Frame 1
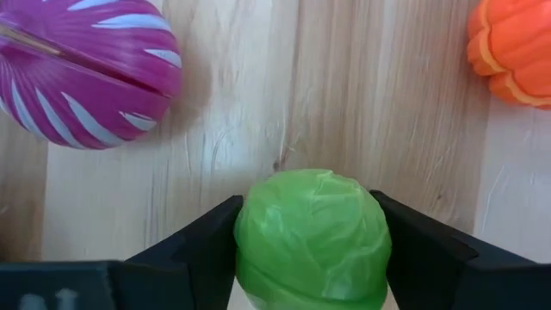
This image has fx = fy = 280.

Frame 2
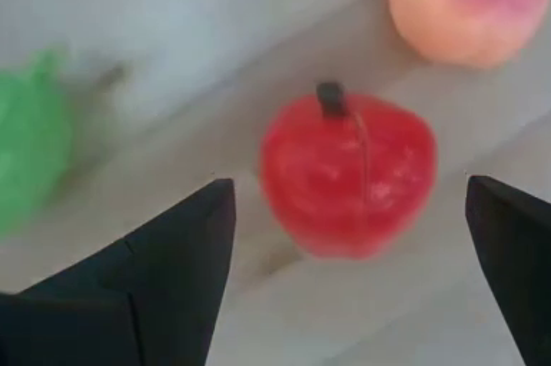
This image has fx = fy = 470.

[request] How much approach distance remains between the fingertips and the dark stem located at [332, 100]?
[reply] Roughly 41 millimetres.
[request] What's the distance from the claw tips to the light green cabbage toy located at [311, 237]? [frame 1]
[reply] Roughly 39 millimetres.
